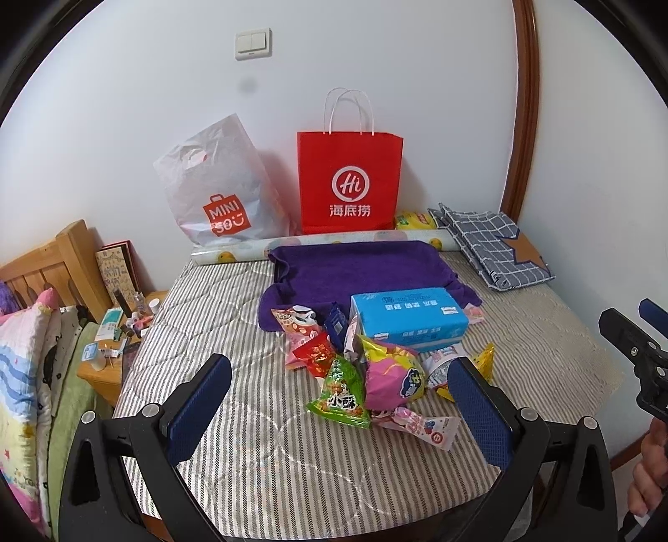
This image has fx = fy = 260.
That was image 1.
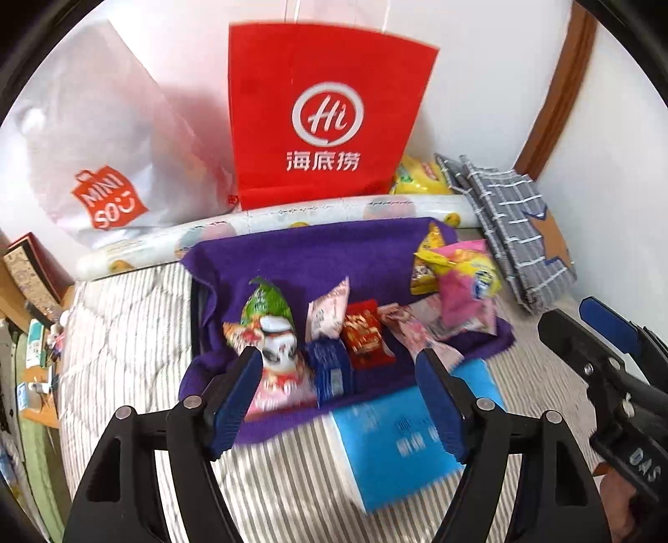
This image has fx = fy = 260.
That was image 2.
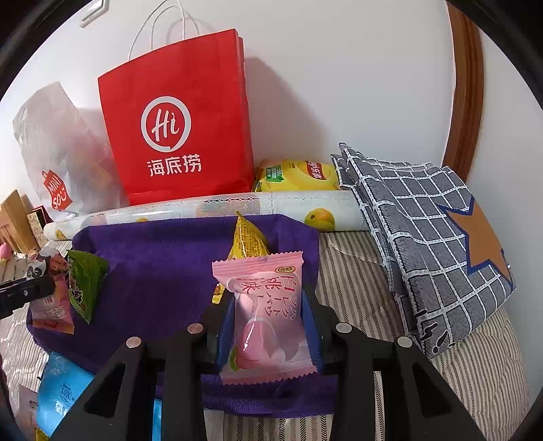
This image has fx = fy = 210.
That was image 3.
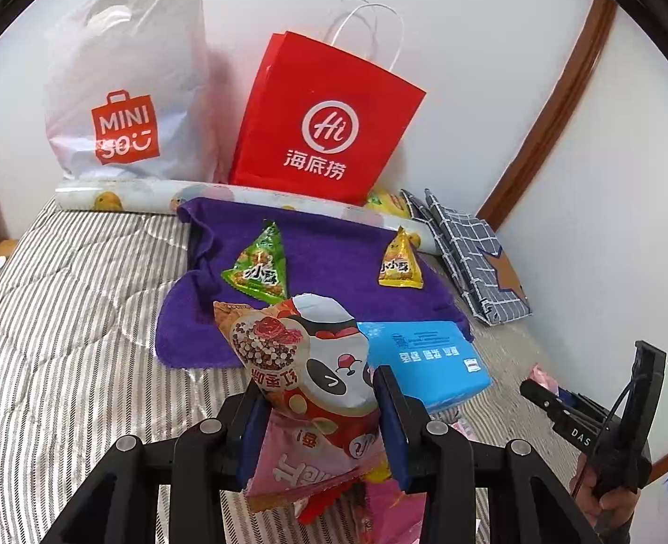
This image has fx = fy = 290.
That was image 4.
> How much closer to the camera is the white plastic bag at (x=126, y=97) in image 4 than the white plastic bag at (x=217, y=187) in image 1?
0.235 metres
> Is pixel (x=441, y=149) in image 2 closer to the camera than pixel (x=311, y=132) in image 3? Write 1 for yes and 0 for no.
0
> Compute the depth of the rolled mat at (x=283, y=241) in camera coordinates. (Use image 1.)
0.539 metres
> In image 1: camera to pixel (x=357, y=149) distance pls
0.498 metres
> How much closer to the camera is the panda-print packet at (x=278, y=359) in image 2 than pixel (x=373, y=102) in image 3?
0.111 metres
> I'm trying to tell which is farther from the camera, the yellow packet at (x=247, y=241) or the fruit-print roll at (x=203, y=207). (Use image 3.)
the fruit-print roll
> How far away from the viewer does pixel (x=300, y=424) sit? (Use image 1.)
0.257 metres
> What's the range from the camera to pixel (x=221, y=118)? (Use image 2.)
0.290 metres
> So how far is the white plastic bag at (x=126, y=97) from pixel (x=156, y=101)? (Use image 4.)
0.041 metres
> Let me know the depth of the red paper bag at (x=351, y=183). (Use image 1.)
0.546 metres
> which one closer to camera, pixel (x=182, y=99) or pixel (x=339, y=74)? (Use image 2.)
pixel (x=339, y=74)
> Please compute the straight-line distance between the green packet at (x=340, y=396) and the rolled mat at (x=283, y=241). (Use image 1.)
0.377 metres
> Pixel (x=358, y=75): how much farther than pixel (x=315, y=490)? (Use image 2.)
0.042 metres
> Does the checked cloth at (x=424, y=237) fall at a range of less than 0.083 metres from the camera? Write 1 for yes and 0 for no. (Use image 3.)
0
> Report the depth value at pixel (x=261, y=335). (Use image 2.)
0.193 metres
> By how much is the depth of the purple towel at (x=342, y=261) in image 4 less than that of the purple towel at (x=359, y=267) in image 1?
0.133 metres
